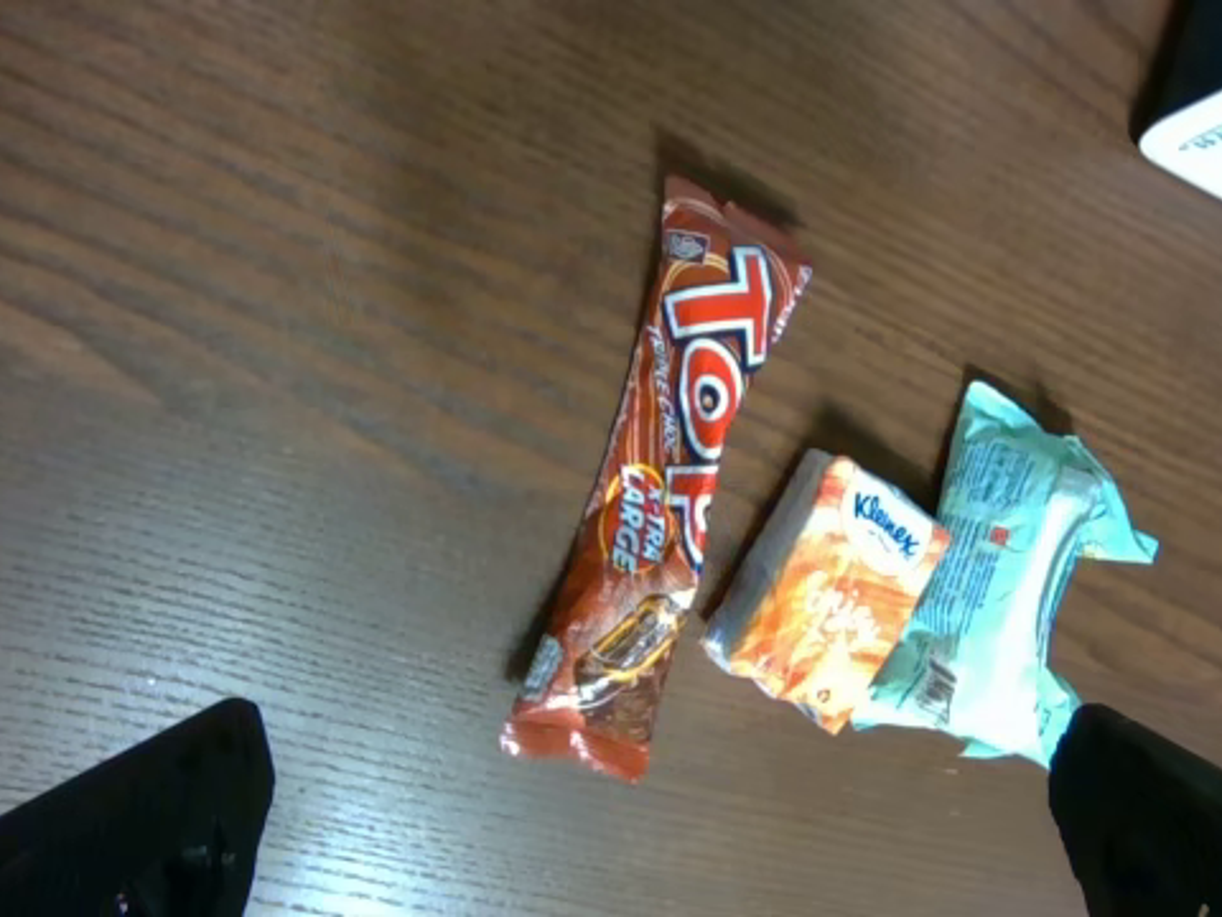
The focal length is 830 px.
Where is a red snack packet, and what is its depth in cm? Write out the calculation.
Pixel: (731, 278)
Edge pixels: (578, 760), (743, 212)
Size in the image = √((743 - 578)² + (760 - 212)²) = 572 px
Physical size ≈ 17.0 cm
Distance = focal length × physical size / size in the image = 830 × 17.0 / 572 = 24.7 cm
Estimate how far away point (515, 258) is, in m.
0.240
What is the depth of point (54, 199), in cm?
20.5
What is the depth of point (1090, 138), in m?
0.290
